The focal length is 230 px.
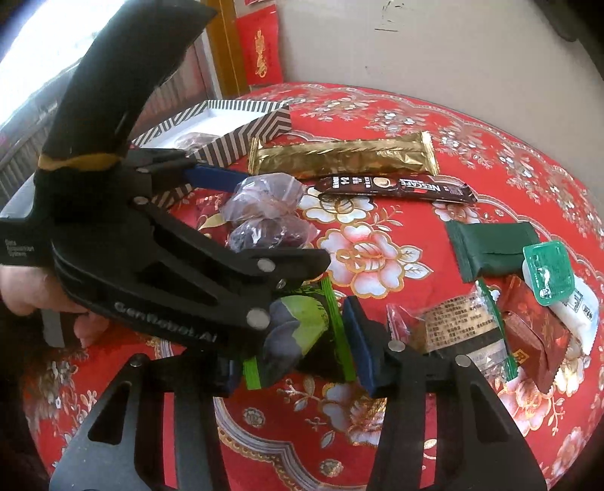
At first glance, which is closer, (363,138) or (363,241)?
(363,241)

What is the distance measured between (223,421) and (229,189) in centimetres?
15.6

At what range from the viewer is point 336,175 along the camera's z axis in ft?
0.65

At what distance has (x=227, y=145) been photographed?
8.84 inches

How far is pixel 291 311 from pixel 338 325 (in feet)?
0.08

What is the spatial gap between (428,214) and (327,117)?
22.6 cm

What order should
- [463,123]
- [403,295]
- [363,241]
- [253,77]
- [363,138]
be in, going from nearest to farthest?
[403,295] → [363,241] → [363,138] → [463,123] → [253,77]

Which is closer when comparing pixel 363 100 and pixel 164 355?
pixel 164 355

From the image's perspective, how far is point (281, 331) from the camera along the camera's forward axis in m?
0.09

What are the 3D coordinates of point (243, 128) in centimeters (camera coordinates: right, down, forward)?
(-6.2, -13.1, 22.8)

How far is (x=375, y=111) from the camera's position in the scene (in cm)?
32.4

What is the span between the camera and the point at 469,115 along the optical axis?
0.33m

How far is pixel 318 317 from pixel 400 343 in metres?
0.04

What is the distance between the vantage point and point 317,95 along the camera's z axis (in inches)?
15.87

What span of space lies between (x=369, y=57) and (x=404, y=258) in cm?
50.4

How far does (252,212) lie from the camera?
0.449ft

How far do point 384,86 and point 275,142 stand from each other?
0.36m

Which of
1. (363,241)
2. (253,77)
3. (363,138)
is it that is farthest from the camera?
(253,77)

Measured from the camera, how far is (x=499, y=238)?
13.1 centimetres

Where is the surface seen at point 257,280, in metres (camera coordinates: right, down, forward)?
(-0.015, 0.012, 0.081)

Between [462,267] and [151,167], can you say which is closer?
[151,167]

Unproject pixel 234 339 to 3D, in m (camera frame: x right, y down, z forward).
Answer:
(-0.019, 0.027, 0.064)

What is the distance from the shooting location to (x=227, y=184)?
164mm
